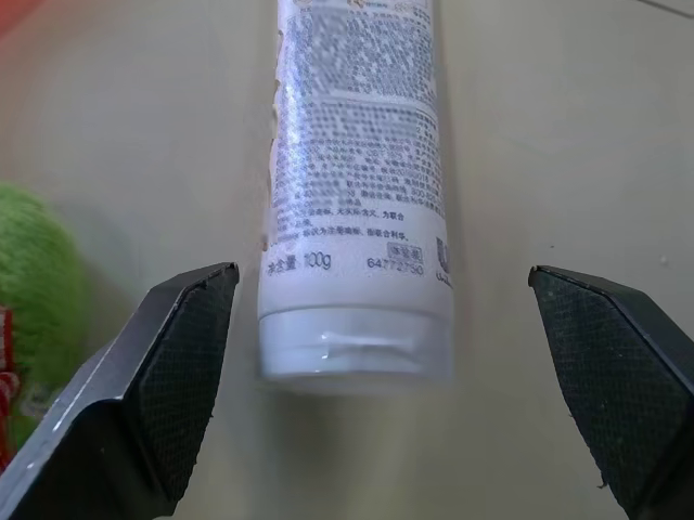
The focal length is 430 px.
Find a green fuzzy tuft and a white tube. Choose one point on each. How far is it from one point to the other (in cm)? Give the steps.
Green fuzzy tuft: at (41, 276), depth: about 8.8 cm
White tube: at (355, 306), depth: about 8.4 cm
Gap in the image plane: about 6.5 cm
Depth gap = 8.8 - 8.4 = 0.4 cm
Distance = sqrt(gap in the image plane^2 + depth gap^2) = sqrt(6.5^2 + 0.4^2) = 6.5 cm
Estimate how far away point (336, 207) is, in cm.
9.3
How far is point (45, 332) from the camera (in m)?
0.087
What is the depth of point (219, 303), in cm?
8.7
